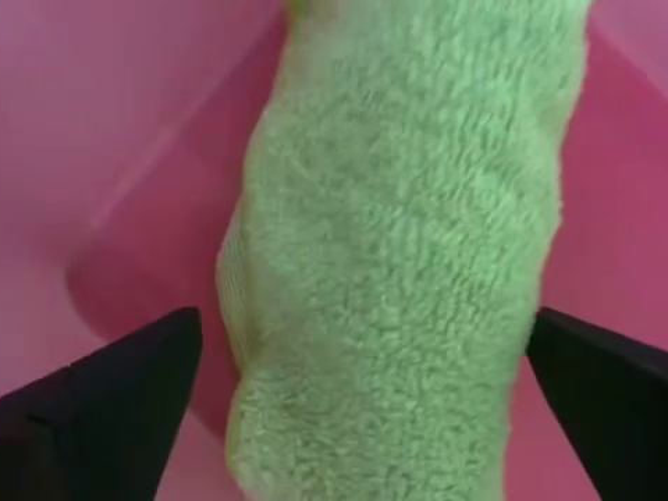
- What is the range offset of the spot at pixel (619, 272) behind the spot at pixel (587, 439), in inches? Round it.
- Roughly 2 in.
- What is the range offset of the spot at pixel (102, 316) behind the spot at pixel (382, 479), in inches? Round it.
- Roughly 2 in.
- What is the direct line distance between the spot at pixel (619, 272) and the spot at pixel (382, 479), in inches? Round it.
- Estimated: 4 in.
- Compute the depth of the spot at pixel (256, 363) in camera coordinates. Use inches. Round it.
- 4 in or so.
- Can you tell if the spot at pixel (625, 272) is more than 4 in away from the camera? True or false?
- true
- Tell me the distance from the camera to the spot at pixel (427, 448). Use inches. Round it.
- About 4 in from the camera.
